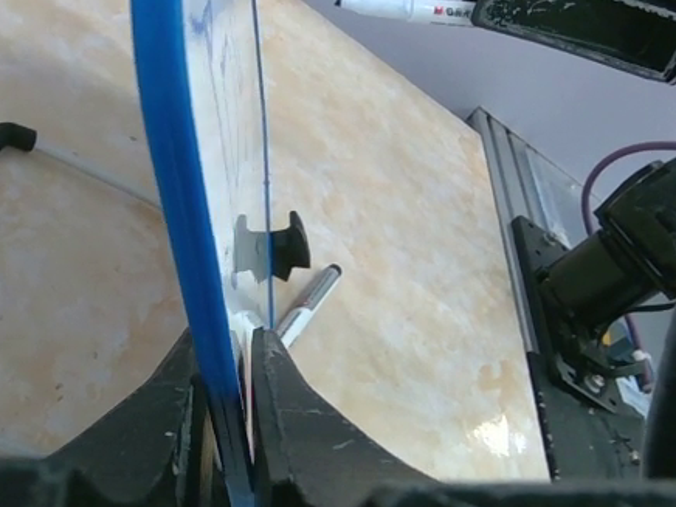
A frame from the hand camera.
| the spot at pixel <58, 441> distance from viewpoint | 22.1cm |
| nearer to lens (the spot at pixel <541, 10> / the spot at pixel <496, 175>) | The spot at pixel <541, 10> |
| nearer the camera, the spot at pixel <397, 501> or the spot at pixel <393, 389> | The spot at pixel <397, 501> |
| depth at the spot at pixel <586, 321> | 54.6cm |
